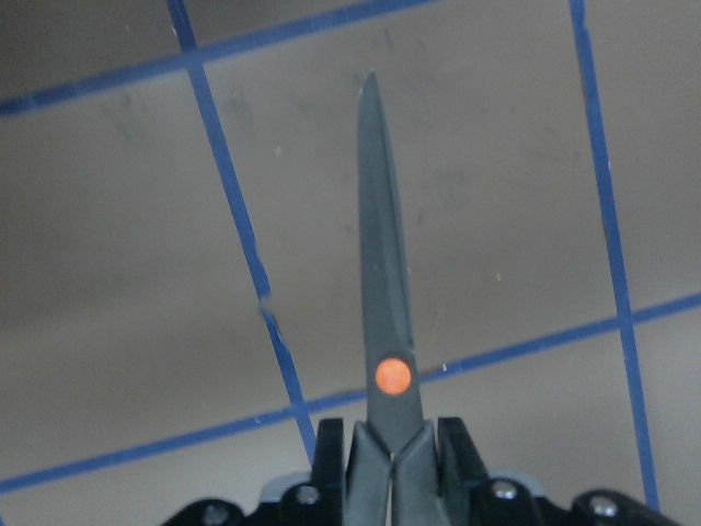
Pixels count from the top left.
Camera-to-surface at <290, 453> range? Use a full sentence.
Relative to the camera, the surface at <290, 453> sits at a depth of 368 mm.
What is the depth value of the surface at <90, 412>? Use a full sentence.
The range from the camera to the surface at <90, 412> is 354 mm.
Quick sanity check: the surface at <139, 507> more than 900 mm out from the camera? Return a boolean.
false
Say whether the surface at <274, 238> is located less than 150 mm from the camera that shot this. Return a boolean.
false
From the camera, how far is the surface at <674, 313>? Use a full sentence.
The surface at <674, 313> sits 360 mm from the camera.
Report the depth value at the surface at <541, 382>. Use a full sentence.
The estimated depth of the surface at <541, 382> from the camera is 366 mm.
